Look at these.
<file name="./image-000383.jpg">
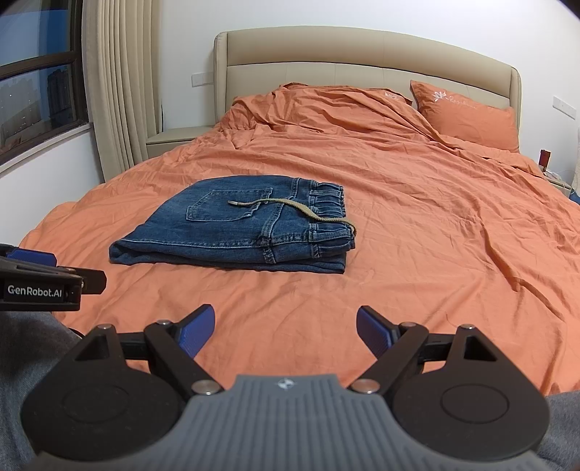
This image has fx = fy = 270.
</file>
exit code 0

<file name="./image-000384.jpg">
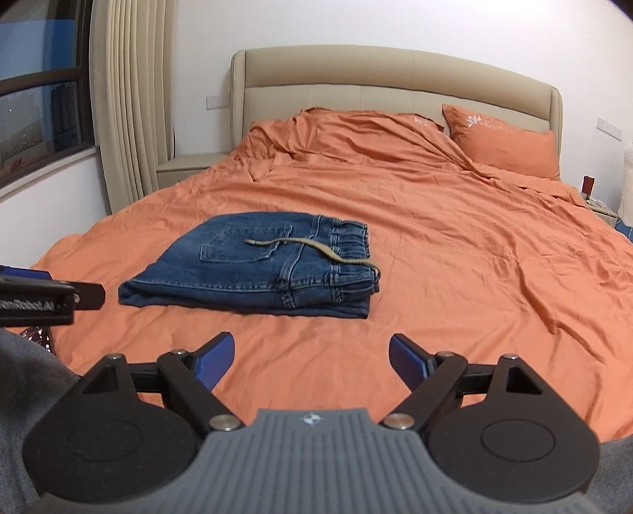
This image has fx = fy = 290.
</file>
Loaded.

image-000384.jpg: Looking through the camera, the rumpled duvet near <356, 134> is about 43.8 inches away.
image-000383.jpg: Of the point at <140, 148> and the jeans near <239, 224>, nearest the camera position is the jeans near <239, 224>.
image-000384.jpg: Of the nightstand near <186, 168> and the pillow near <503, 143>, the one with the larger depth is the nightstand.
